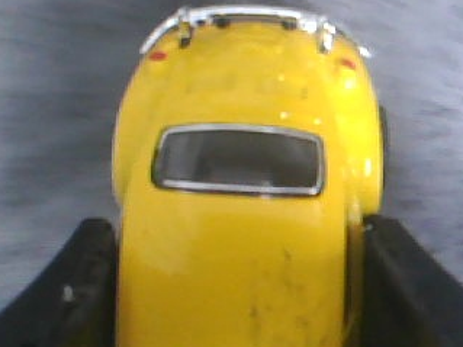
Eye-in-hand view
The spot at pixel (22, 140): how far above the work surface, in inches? 0.0 in.
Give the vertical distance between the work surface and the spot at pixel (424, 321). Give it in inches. 2.6 in.
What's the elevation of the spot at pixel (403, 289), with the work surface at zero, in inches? 2.3 in.
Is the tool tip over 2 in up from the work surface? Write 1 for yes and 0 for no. 0.
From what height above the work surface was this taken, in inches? 5.7 in.
